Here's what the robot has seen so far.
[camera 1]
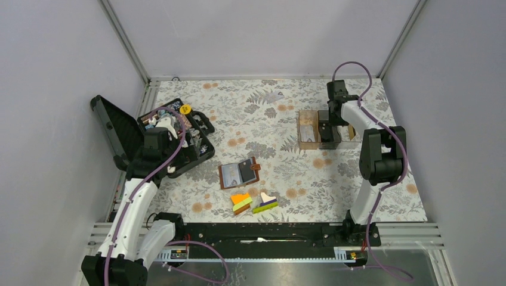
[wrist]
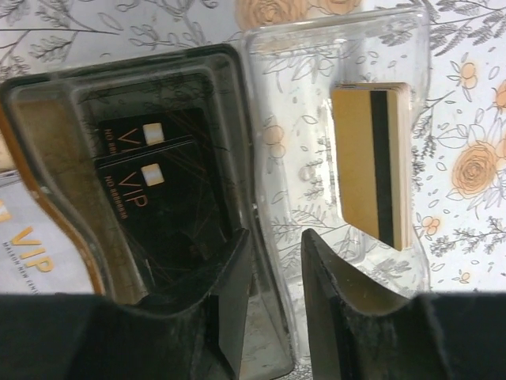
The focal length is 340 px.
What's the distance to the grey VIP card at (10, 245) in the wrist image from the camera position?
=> about 18.6 centimeters
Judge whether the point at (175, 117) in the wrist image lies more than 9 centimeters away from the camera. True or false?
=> true
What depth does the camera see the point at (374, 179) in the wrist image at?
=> about 18.6 centimeters
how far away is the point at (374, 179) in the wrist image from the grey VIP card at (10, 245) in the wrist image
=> about 19.6 centimeters
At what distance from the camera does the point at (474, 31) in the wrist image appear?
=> about 20.8 centimeters
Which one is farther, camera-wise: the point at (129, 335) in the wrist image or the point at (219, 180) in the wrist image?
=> the point at (219, 180) in the wrist image
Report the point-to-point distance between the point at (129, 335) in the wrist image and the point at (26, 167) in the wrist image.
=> about 10.6 centimeters
